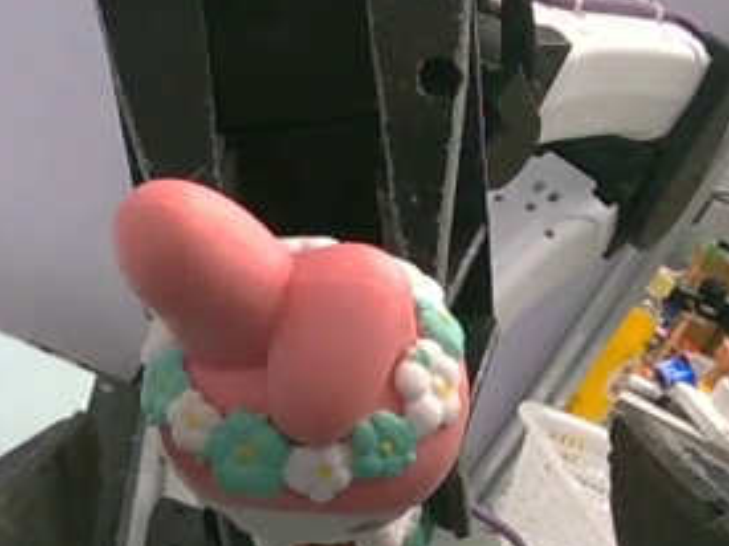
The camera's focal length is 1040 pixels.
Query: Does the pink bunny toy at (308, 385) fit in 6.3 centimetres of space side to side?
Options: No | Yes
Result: Yes
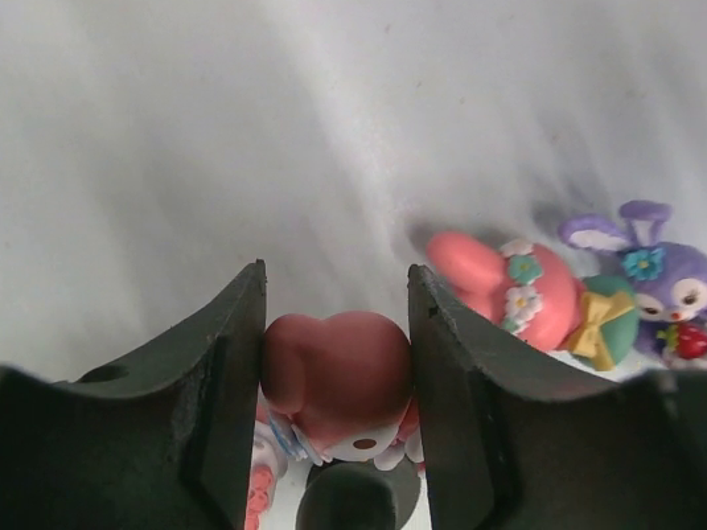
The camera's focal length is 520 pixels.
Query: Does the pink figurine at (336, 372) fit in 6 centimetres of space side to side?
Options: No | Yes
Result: Yes
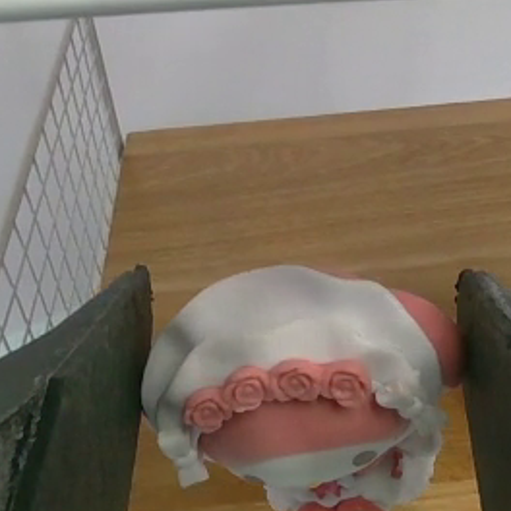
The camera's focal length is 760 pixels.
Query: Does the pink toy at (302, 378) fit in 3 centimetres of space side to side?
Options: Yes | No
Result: No
